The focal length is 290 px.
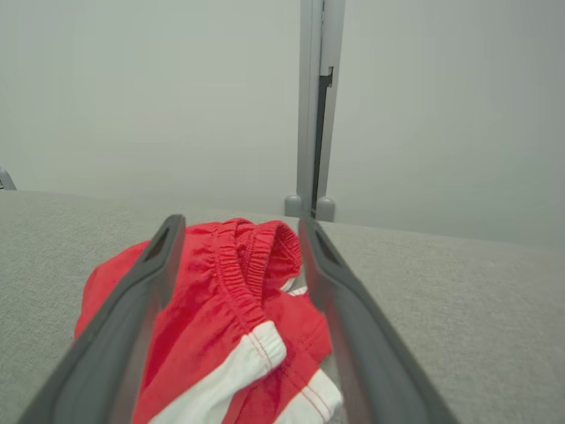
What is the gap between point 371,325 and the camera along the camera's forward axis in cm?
7.0

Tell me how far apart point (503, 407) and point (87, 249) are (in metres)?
0.368

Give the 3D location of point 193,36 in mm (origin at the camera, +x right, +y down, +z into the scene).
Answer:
(-163, -326, 510)

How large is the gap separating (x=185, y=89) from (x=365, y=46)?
34.2 cm

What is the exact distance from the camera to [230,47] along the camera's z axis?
0.510 m

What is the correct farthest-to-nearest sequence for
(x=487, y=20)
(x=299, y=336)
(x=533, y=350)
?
1. (x=487, y=20)
2. (x=533, y=350)
3. (x=299, y=336)

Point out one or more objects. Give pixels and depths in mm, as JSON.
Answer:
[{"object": "garment", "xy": [217, 307], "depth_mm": 160}]

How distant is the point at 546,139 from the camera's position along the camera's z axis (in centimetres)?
49.2

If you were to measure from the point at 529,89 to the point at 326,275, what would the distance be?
0.560m

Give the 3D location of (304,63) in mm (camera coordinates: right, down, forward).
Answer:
(38, -259, 505)

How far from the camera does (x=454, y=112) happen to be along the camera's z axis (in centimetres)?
49.9

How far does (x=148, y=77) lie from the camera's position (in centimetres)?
56.5

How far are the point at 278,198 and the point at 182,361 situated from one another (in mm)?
537

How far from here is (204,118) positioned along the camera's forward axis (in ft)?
1.934

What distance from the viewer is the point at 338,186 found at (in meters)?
0.613

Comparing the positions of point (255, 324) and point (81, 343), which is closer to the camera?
point (81, 343)

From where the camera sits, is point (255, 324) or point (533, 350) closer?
point (255, 324)

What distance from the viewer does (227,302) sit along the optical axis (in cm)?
16.4
